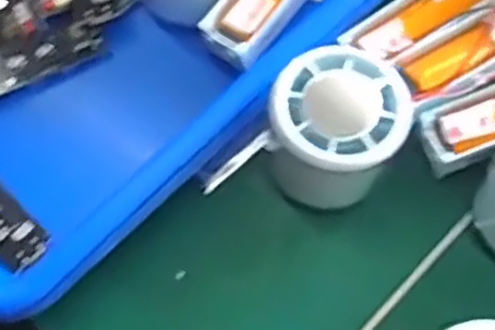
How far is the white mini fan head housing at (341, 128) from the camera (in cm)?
36.2
